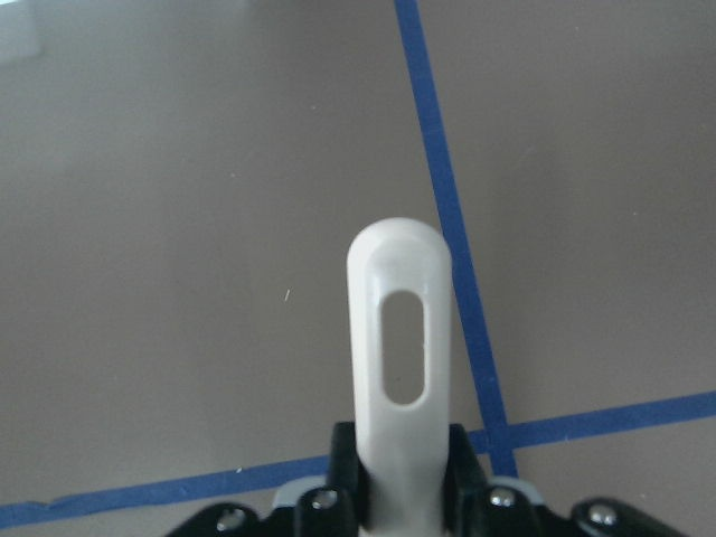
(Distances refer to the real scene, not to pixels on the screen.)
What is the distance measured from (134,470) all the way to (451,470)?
154 mm

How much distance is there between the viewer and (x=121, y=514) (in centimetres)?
22.2

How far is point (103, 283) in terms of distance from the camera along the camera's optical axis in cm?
23.3

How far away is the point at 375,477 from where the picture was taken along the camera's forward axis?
132 mm

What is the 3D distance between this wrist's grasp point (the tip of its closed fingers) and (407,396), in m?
0.057

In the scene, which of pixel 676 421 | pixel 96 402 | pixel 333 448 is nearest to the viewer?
pixel 333 448

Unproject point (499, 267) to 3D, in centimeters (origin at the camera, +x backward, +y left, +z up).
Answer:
(-21.9, -5.9, 0.1)

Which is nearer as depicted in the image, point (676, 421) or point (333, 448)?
point (333, 448)

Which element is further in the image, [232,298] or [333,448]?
[232,298]

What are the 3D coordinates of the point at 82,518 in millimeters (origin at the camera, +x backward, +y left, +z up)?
(-224, 120, -108)

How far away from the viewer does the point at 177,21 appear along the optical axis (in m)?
0.242

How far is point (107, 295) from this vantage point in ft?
0.762

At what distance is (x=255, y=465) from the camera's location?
0.220 metres

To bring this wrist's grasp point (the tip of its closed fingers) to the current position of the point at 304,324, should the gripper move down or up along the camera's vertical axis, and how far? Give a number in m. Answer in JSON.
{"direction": "up", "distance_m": 0.034}

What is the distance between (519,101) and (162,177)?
0.531 ft

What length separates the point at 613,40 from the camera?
22.4cm

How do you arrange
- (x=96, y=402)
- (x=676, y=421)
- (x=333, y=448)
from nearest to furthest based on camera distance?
(x=333, y=448), (x=676, y=421), (x=96, y=402)

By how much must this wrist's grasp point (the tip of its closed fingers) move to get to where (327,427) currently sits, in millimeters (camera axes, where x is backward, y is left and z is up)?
(-58, 26, -9)

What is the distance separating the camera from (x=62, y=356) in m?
0.231

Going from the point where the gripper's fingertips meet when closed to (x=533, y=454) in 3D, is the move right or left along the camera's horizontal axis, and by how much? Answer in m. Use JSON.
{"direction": "right", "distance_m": 0.058}

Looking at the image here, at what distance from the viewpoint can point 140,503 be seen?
222 mm

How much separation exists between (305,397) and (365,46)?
157 millimetres

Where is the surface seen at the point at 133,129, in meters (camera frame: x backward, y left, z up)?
(-0.239, 0.104, 0.065)

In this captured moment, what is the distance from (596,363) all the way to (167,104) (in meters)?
0.219

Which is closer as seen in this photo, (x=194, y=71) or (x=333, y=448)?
(x=333, y=448)

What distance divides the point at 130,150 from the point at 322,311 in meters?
0.116
